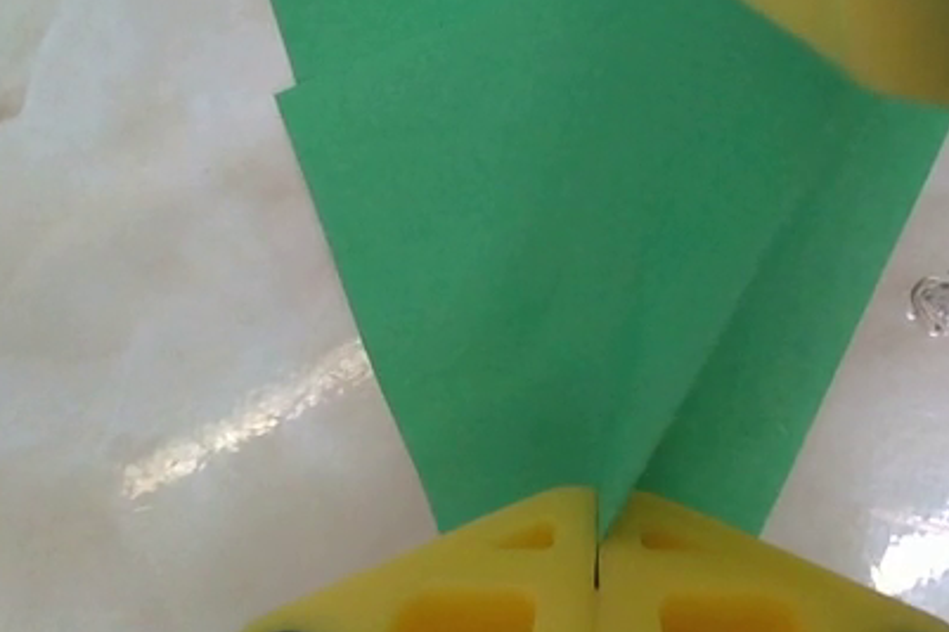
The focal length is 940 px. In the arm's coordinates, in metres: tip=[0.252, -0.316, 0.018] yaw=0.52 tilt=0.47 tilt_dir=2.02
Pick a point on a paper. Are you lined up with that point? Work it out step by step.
Paper: at (538, 95)
Spot straight below the gripper: (598, 512)
Offset right in the picture: about -0.006 m
Offset up in the picture: about 0.045 m
Picture right, in the arm's axes = (cos(yaw), sin(yaw)) = (cos(0.52), sin(0.52)) = (0.868, 0.497)
Picture up, in the arm's axes = (-sin(yaw), cos(yaw)) = (-0.497, 0.868)
Move = offset right * picture right + offset up * picture up = -0.006 * (0.868, 0.497) + 0.045 * (-0.497, 0.868) = (-0.028, 0.036) m
Goal = tip + move = (0.252, -0.316) + (-0.028, 0.036) = (0.224, -0.280) m
Distance to move = sqrt((-0.028)^2 + 0.036^2) = 0.046 m
Lined up (within 0.02 m)? 0.046 >= 0.02, so no
